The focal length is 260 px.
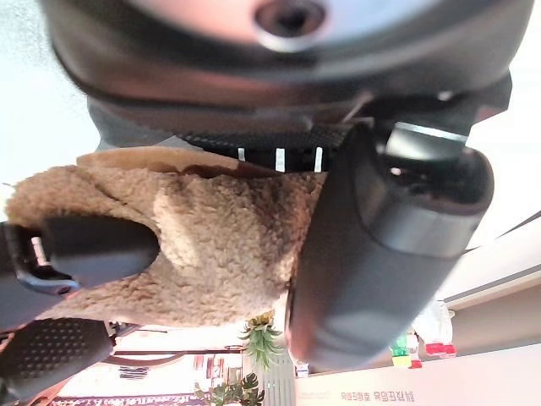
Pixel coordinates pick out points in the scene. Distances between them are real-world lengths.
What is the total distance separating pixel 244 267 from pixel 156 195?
0.129ft

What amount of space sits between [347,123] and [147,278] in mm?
80

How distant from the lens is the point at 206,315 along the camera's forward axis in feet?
0.284

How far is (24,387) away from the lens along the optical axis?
137 mm

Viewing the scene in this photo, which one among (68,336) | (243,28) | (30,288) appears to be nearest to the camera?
(243,28)

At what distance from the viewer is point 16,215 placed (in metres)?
0.077

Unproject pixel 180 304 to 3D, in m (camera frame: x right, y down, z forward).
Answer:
(-0.034, 0.030, 0.086)

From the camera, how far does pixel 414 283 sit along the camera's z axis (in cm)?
6.3

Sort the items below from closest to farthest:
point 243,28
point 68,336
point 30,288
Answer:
point 243,28 < point 30,288 < point 68,336

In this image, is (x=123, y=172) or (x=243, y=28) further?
(x=123, y=172)

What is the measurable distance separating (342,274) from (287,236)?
29mm

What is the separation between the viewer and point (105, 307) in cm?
8.9

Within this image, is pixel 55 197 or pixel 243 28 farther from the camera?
pixel 55 197

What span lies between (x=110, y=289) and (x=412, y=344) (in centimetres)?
56.9

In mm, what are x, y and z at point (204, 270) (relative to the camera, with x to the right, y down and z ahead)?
(-26, 19, 85)

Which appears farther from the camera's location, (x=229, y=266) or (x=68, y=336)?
(x=68, y=336)

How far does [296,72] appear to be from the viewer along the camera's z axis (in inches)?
1.97

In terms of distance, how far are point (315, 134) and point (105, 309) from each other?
3.57 inches

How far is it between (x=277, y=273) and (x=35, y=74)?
0.825m

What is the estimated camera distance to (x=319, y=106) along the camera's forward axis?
0.056m

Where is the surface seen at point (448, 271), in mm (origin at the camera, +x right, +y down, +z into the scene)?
(40, 14, 63)

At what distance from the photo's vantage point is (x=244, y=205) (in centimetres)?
9.0

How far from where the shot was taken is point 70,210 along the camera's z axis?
80 mm
